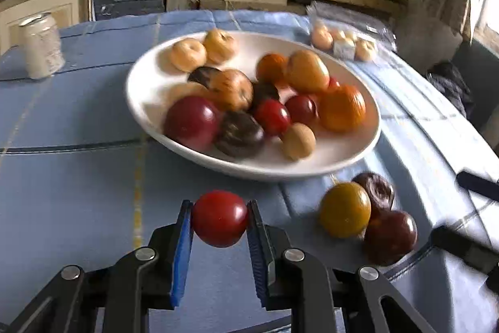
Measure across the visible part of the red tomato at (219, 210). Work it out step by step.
Actual size ≈ 2.7 cm
Opposite edges: (219, 190), (219, 247)
Size in the image = 247 - 190 = 57 px
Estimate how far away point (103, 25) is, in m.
0.45
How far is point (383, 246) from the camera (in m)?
0.12
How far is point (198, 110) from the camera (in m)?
0.17
